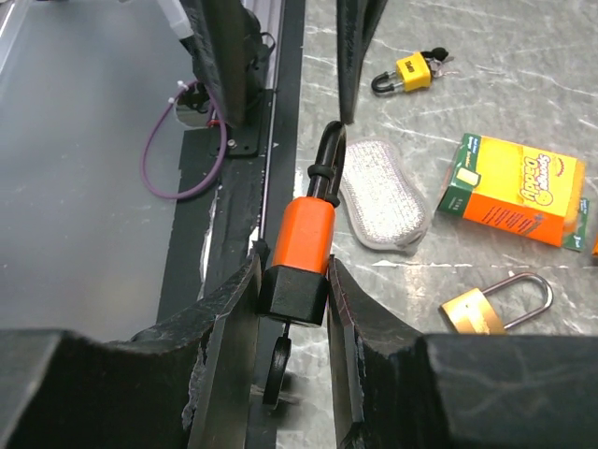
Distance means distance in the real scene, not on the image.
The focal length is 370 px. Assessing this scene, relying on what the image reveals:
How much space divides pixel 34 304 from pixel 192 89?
37.0cm

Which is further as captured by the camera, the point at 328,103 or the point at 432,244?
the point at 328,103

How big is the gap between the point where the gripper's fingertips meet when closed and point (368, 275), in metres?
0.29

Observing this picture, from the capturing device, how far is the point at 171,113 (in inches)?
21.85

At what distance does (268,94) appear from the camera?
548 mm

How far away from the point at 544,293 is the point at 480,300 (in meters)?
0.07

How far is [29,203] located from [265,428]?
24.08 inches

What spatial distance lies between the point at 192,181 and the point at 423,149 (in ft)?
1.03

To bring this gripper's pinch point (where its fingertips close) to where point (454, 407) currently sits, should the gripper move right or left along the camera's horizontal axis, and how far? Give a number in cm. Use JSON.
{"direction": "right", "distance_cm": 1.8}

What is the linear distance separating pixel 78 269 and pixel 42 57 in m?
0.43

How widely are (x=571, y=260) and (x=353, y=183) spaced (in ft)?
0.85

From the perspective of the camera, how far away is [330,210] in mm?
127

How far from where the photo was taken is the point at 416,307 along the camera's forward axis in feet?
1.34

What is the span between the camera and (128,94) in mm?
584

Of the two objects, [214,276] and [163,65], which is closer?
[214,276]

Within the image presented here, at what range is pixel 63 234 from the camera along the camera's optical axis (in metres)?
0.51

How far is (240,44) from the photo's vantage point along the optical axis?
0.15 metres

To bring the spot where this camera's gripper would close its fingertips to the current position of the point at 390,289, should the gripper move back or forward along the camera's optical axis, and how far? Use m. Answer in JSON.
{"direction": "forward", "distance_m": 0.271}

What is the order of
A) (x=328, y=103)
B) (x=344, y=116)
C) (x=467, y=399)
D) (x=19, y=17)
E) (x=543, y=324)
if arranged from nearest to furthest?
1. (x=467, y=399)
2. (x=344, y=116)
3. (x=543, y=324)
4. (x=328, y=103)
5. (x=19, y=17)

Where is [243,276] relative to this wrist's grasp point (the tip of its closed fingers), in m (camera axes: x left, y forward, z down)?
(0.015, -0.029, -0.001)

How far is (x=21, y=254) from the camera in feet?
1.65

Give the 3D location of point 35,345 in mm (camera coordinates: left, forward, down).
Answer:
(25, 34, 11)

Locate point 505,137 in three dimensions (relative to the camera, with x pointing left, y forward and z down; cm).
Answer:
(-25.6, 46.8, -10.9)

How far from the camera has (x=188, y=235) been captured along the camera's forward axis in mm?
476

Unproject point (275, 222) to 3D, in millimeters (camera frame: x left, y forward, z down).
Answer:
(39, 473, -1)

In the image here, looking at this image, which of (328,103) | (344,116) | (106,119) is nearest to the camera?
(344,116)

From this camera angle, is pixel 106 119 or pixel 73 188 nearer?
pixel 73 188
